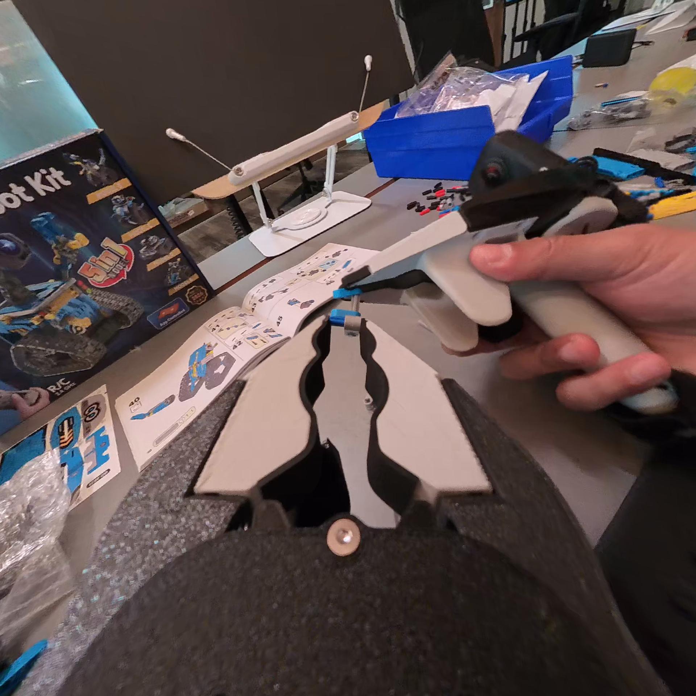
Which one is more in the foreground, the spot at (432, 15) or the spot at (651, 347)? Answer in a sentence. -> The spot at (651, 347) is the nearer one.
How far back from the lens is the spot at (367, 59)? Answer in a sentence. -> The camera is 42.6cm from the spot at (367, 59).
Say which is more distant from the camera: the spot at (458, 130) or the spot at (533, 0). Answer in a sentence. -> It would be the spot at (533, 0).
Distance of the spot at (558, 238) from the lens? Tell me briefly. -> 13.3cm from the camera.
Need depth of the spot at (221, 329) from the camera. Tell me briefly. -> Around 35.7cm.
